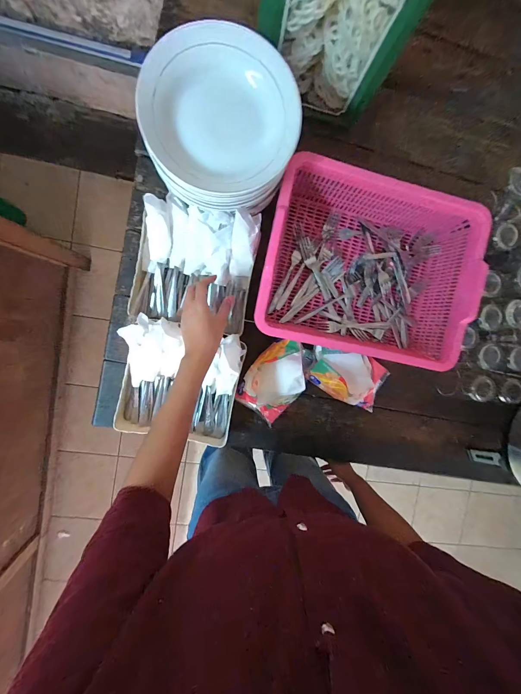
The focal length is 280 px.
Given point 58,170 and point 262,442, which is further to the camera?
point 58,170

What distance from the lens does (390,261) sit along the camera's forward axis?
1.925ft

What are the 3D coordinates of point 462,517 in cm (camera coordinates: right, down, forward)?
(109.1, 92.3, 153.0)

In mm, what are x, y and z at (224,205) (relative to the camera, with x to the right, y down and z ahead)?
(-61, -238, 476)

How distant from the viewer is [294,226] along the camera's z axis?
57.3cm

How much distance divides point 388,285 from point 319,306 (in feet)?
0.487

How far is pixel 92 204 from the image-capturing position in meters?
1.170

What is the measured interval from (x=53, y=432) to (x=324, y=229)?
1305 millimetres

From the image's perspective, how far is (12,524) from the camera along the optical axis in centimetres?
93.7

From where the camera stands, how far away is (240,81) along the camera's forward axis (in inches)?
15.22

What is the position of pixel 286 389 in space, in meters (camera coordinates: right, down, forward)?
(0.051, 0.083, 0.553)

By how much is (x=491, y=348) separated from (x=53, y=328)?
1.266 meters

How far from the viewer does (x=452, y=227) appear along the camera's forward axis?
0.566m

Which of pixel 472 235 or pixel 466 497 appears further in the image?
pixel 466 497

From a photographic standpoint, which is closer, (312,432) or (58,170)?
(312,432)

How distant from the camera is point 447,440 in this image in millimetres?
664

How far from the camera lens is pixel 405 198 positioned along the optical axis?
0.525 m

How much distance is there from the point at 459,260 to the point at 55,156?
1.665 meters

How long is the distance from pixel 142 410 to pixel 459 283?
0.663 metres

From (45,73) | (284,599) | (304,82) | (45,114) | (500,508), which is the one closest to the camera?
(284,599)

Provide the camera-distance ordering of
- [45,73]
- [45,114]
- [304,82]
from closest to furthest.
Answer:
1. [304,82]
2. [45,73]
3. [45,114]

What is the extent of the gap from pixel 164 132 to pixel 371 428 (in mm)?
696

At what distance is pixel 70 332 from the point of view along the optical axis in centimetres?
116.4
